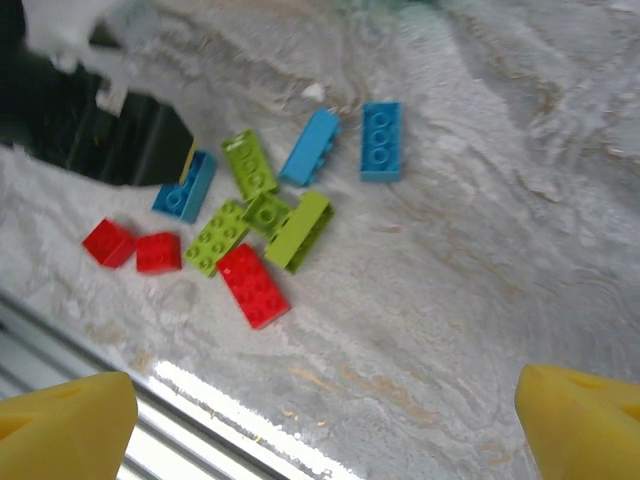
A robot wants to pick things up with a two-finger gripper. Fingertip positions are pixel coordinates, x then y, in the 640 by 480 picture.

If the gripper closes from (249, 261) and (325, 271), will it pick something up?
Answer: Yes

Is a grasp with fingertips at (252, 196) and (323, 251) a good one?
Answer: Yes

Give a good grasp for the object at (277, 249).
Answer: [[244, 207], [329, 245]]

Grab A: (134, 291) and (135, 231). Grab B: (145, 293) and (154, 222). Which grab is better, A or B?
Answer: B

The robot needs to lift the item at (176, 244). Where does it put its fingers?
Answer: [[138, 275], [188, 238]]

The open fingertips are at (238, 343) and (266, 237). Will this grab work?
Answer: No

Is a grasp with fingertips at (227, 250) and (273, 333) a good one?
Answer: Yes

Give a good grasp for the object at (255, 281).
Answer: [[220, 251], [287, 329]]

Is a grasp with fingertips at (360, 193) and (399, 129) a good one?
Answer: No

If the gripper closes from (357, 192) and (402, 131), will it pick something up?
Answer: No

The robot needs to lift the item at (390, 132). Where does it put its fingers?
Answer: [[349, 148], [412, 147]]

